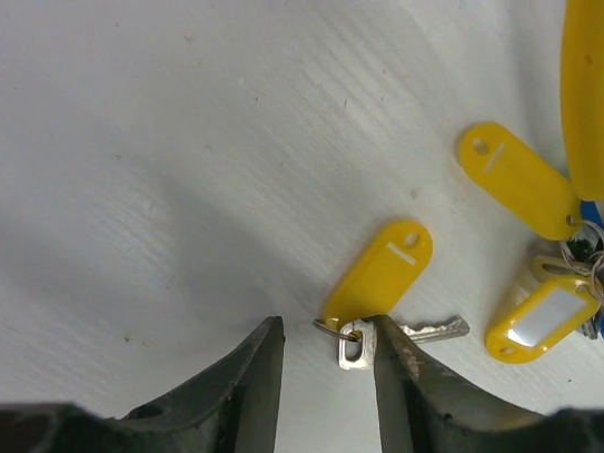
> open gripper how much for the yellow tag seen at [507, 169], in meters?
Something like 0.02 meters.
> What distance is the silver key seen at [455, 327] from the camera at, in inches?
Around 7 inches.
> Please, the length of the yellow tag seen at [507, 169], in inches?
It comes to about 2 inches.
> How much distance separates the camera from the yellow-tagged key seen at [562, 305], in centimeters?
Approximately 15 centimeters.
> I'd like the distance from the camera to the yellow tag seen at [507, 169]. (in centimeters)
Approximately 14 centimeters.
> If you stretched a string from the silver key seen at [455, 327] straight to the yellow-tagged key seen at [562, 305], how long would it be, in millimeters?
Straight line: 38 millimeters.
